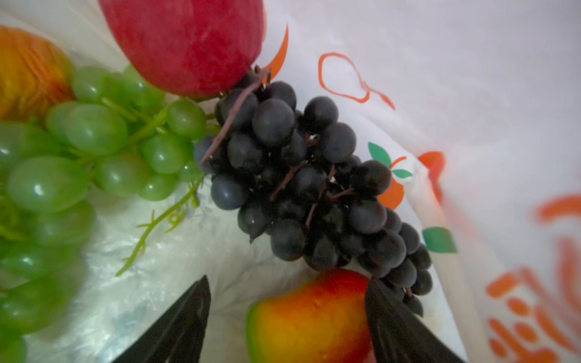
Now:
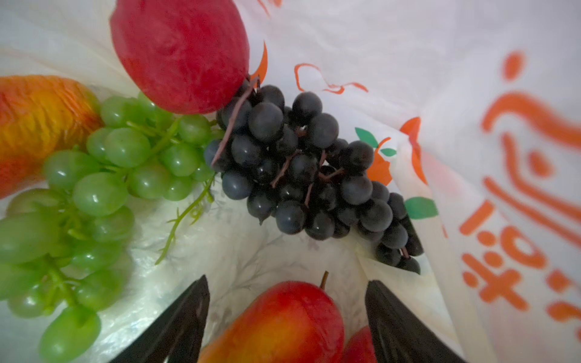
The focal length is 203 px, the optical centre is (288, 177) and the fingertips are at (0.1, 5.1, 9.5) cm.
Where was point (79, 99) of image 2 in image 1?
[47, 62]
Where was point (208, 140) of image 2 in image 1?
[202, 135]
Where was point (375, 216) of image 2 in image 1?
[385, 249]
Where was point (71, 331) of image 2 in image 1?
out of view
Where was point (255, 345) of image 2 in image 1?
out of view
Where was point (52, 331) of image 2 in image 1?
out of view
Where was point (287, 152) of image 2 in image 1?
[292, 162]
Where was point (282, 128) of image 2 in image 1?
[291, 132]
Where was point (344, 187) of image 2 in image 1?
[354, 212]
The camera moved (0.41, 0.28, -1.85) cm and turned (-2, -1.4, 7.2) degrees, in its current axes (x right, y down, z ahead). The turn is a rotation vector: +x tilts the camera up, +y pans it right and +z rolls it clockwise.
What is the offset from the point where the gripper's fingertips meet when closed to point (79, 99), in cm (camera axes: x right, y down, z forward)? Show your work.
In image 1: (47, 62)
Lens distortion: small
Without the rotation = (47, 62) rotated by (2, 1.4, -7.2) degrees = (42, 87)
Shift in x = 42 - 79 = -37 px
Pixels from centre = 42 - 288 = -246 px
Depth = (focal length · move right - pixels from centre · move ahead) / shift = (203 · 0.41 - (-246) · (-1.85)) / (-37) = (83.23 - 455.1) / (-37) = -371.87 / (-37) = 10.1 cm
Right of the camera ≈ -10.4 cm
Down from the camera ≈ -3.6 cm
From the fingertips = (right, down, depth) - fingertips = (-10.4, -3.6, 10.1) - (0.1, 5.1, 9.5) = (-10.5, -8.7, 0.6) cm
Between the fingers? no
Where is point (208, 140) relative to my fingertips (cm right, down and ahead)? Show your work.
In image 1: (202, 135)
Lens distortion: small
Without the rotation = (202, 135) rotated by (2, 1.4, -7.2) degrees = (202, 139)
Shift in x = 202 - 208 = -6 px, too small to triangulate
Depth ≈ 12.5 cm
Right of the camera ≈ -4.9 cm
Down from the camera ≈ -2.1 cm
From the fingertips = (right, down, depth) - fingertips = (-4.9, -2.1, 12.5) - (0.1, 5.1, 9.5) = (-5.0, -7.2, 3.0) cm
Between the fingers? no
